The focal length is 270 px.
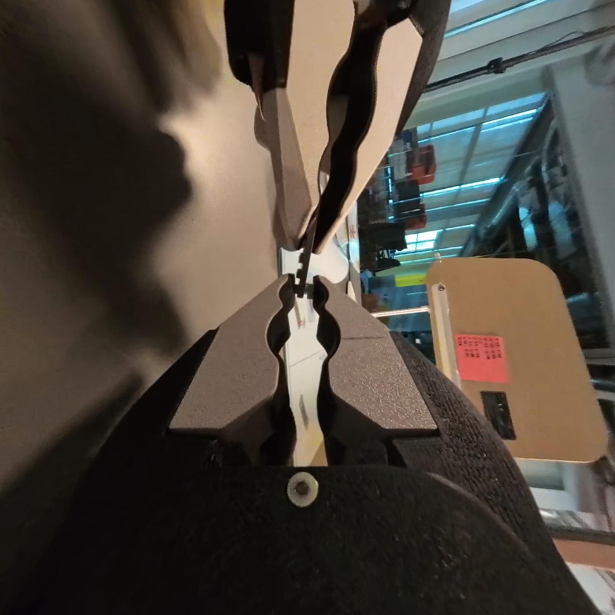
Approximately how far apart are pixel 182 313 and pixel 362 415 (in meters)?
0.094

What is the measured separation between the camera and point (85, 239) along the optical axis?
0.087m

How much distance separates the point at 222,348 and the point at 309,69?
10.4 cm

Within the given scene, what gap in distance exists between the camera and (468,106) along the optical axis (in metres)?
3.051

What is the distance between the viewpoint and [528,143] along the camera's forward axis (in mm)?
3944

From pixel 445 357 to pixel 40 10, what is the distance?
509 mm

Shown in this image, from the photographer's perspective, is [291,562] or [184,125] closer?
[291,562]

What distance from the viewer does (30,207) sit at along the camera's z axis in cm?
7.4

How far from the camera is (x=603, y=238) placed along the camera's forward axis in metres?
2.308

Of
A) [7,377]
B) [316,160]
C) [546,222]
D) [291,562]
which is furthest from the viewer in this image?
[546,222]

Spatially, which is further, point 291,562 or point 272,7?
point 272,7

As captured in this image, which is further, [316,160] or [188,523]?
[316,160]

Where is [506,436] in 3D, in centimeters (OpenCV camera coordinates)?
(30.3, 19.6, 41.8)

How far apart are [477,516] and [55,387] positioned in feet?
0.350

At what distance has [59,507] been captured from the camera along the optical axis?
2.99 inches

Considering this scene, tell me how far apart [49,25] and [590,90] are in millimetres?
4105

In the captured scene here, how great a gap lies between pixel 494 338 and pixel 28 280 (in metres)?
0.566

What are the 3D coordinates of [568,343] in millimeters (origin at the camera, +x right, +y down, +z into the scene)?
(442, 60, 462)

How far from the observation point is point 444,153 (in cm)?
433.6

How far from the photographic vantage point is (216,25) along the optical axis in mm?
164

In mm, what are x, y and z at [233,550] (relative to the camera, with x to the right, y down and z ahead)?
(-12, 39, 44)

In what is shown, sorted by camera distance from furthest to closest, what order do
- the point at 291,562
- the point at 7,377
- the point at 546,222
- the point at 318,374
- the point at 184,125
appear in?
the point at 546,222
the point at 318,374
the point at 184,125
the point at 7,377
the point at 291,562

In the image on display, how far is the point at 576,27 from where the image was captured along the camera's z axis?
2487 mm
